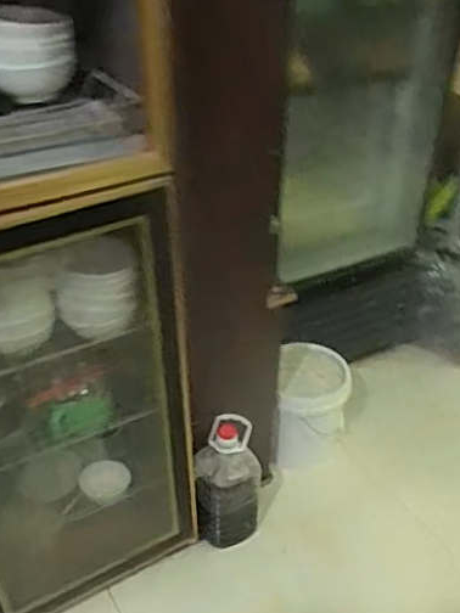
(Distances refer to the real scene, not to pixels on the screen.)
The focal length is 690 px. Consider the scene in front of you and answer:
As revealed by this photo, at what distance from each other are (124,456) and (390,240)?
3.474 ft

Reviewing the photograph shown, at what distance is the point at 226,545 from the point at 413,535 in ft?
1.624

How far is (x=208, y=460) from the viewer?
162.8 centimetres

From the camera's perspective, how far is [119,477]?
5.174 ft

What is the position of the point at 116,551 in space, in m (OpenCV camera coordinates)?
(-0.268, 0.576, 1.575)

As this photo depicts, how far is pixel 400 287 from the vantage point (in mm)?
2165

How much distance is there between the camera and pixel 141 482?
1.574 meters

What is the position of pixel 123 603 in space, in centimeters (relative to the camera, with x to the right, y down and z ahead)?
(-25.6, 71.3, 159.4)

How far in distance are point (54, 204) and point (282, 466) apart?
1.092 m

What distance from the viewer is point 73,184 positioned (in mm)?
1069

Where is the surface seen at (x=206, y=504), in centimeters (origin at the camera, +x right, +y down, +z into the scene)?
(-5.8, 48.3, 164.6)

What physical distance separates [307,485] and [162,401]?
582 millimetres

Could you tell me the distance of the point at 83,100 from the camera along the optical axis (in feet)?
4.229

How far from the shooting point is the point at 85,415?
1.359 metres

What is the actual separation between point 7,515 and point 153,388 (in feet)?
1.651

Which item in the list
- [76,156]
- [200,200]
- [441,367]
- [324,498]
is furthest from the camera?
[441,367]

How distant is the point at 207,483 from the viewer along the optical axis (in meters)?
1.625

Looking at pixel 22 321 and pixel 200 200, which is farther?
pixel 200 200

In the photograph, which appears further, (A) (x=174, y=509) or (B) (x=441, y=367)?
(B) (x=441, y=367)

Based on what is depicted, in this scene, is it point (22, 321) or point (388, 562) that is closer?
point (22, 321)

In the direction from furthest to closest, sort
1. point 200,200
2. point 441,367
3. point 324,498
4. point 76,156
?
point 441,367
point 324,498
point 200,200
point 76,156

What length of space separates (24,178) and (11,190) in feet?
0.097

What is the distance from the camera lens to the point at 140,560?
1606mm
